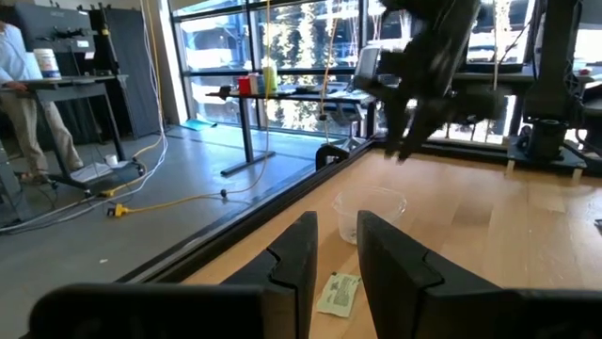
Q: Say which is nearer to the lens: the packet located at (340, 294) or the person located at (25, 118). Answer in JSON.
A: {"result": "packet"}
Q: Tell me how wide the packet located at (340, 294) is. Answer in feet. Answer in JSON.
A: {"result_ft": 0.1}
